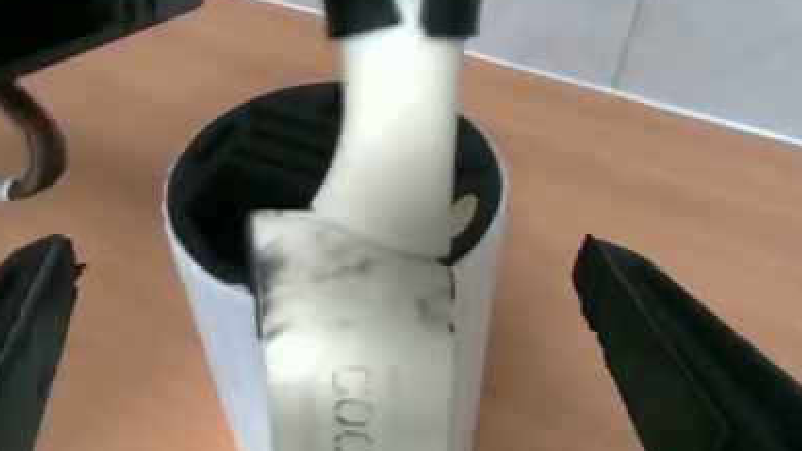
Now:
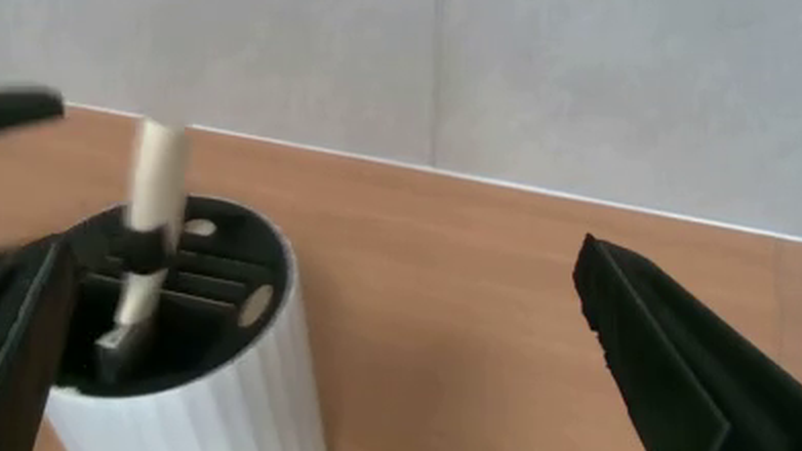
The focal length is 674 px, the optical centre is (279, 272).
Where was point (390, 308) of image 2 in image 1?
[553, 240]
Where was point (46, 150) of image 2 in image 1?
[180, 33]
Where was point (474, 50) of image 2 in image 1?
out of view
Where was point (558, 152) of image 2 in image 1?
[781, 85]
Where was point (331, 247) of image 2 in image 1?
hidden
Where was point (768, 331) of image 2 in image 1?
out of view
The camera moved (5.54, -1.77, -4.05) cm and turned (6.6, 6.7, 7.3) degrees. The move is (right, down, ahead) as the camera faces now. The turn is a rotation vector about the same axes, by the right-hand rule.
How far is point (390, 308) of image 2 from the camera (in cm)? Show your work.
In image 1: (553, 240)
Lens distortion: small
Without the rotation = (553, 240) rotated by (-6.6, -6.7, -7.3) degrees = (464, 289)
Disparity in x = 464 - 390 = 74 px
Pixels from centre = 464 - 279 = 185 px
Depth = (focal length * move right - pixels from centre * move ahead) / disparity = (674 * 5.54 - 185 * (-4.05)) / 74 = (3733.96 - (-749.25)) / 74 = 4483.21 / 74 = 60.6 cm
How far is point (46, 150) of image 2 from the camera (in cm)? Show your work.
In image 1: (180, 33)
Lens distortion: small
Without the rotation = (180, 33) rotated by (-6.6, -6.7, -7.3) degrees = (78, 131)
Disparity in x = 78 - 46 = 32 px
Pixels from centre = 78 - 279 = -201 px
Depth = (focal length * move right - pixels from centre * move ahead) / disparity = (674 * 5.54 - (-201) * (-4.05)) / 32 = (3733.96 - 814.05) / 32 = 2919.91 / 32 = 91.2 cm
